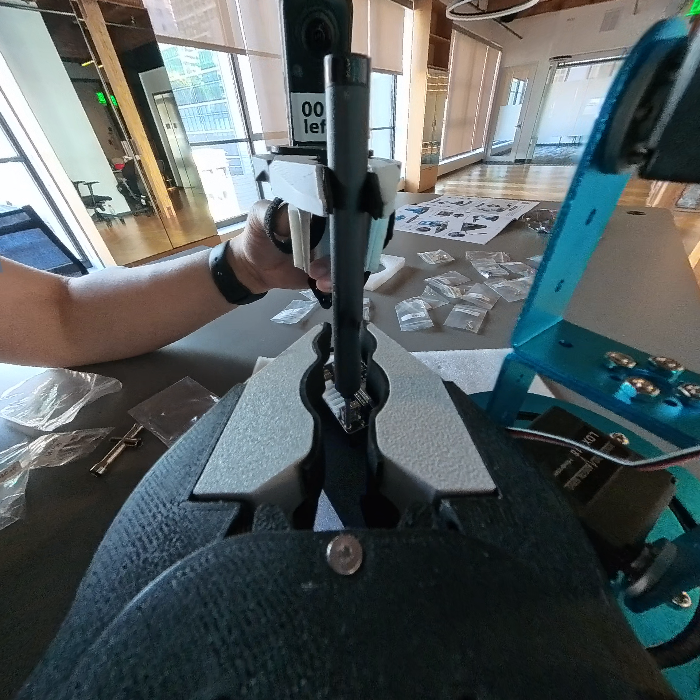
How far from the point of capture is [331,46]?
18.6cm

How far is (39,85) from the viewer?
2309 millimetres

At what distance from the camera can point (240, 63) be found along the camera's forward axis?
3216 mm

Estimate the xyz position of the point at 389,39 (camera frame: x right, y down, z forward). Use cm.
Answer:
(62.6, -496.2, 469.4)

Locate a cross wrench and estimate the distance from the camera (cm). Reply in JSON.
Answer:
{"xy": [117, 447], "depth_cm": 23.8}

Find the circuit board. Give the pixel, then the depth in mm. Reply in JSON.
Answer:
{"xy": [355, 409], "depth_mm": 216}

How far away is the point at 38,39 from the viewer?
227.9 centimetres

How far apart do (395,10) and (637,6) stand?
159.75 inches

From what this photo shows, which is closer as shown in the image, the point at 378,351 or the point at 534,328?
the point at 534,328

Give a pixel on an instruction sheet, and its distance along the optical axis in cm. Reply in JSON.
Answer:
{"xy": [466, 217], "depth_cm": 70.8}

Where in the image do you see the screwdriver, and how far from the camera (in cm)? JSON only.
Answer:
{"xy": [346, 227], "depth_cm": 12.4}

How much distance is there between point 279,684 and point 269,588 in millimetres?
11

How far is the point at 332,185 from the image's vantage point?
0.120 meters

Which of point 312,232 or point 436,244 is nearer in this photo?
point 312,232

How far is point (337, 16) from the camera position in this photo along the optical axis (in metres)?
0.176

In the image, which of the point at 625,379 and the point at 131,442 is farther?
the point at 131,442

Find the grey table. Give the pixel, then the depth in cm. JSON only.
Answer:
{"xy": [606, 265], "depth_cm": 47.9}

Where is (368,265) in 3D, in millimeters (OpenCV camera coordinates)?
(11, -51, 177)

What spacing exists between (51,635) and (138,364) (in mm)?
237

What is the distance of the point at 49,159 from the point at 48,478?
2944mm

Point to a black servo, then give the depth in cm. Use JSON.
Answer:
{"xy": [591, 466], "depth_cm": 10.0}

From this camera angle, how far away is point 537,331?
0.085 metres

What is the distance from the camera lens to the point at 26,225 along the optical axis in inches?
64.24
